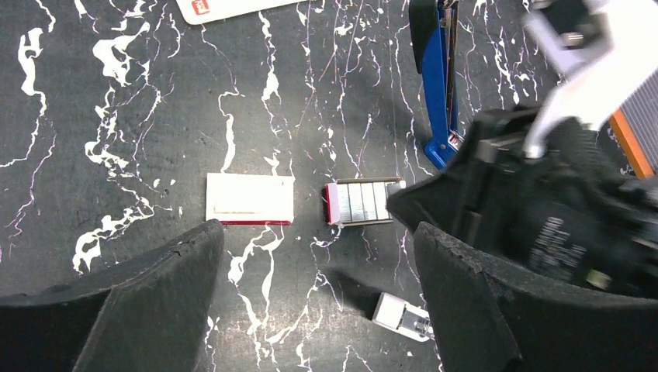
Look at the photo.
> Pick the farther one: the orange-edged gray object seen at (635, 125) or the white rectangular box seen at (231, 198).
orange-edged gray object
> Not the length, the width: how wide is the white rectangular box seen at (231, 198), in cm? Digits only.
3.8
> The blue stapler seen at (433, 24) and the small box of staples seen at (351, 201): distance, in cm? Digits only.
15.6
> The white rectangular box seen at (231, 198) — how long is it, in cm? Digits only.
6.7
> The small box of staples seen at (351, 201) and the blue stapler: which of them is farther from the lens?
small box of staples
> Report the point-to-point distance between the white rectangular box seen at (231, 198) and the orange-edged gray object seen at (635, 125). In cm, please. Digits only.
55.9
